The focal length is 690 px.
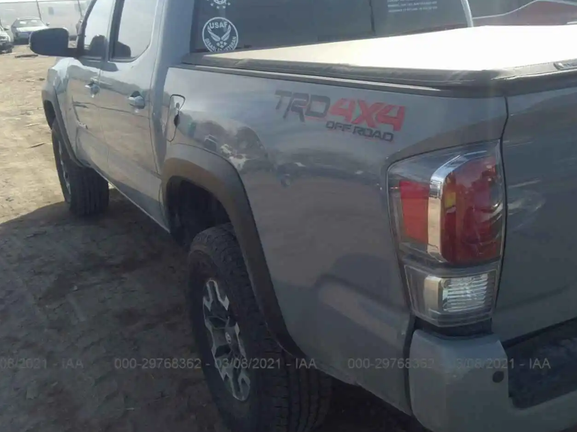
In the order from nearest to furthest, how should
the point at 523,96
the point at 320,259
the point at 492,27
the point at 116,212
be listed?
the point at 523,96
the point at 320,259
the point at 492,27
the point at 116,212

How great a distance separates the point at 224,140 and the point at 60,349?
2024 mm

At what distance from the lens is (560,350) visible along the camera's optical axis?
1917 mm

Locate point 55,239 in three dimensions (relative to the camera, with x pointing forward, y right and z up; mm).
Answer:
(5809, -1902, -188)

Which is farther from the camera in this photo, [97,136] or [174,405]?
[97,136]

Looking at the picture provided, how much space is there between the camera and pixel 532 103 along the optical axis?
1.66 meters

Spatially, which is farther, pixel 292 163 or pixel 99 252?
pixel 99 252

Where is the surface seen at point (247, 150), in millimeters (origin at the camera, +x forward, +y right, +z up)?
(2453, -143, 232)

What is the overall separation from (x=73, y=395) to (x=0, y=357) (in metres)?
0.70

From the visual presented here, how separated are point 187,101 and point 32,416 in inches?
66.8

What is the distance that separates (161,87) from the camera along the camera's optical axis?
132 inches

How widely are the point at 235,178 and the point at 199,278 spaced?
680 mm

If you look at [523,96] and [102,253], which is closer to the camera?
[523,96]

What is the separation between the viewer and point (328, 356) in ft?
7.29

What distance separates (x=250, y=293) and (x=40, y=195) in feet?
17.0

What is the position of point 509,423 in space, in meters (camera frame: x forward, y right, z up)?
(1.77, 0.58, -0.54)

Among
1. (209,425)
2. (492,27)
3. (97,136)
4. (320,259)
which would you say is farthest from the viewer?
(97,136)

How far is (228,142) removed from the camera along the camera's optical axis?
8.45 feet

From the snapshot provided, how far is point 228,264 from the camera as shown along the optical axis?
272 cm

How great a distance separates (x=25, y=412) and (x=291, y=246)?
1929 millimetres

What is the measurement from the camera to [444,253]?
1700mm

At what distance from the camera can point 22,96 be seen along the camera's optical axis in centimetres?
1495

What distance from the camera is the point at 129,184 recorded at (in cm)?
427
